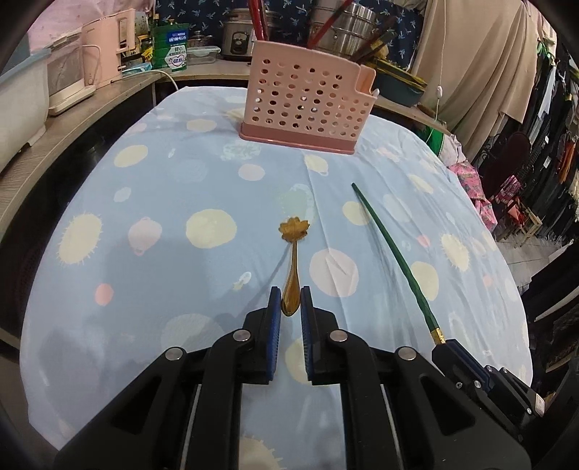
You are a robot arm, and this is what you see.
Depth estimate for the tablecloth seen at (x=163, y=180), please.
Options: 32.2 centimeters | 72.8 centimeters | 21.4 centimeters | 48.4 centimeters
21.4 centimeters
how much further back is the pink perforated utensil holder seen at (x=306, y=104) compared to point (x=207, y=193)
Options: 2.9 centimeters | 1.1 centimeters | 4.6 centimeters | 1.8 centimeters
4.6 centimeters
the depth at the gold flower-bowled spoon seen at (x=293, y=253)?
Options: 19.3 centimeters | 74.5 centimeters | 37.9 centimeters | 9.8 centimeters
19.3 centimeters
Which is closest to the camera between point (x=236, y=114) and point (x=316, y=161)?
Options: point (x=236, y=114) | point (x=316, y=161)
point (x=316, y=161)
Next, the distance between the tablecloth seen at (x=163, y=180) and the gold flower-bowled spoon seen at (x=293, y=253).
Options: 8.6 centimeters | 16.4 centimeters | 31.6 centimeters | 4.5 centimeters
16.4 centimeters
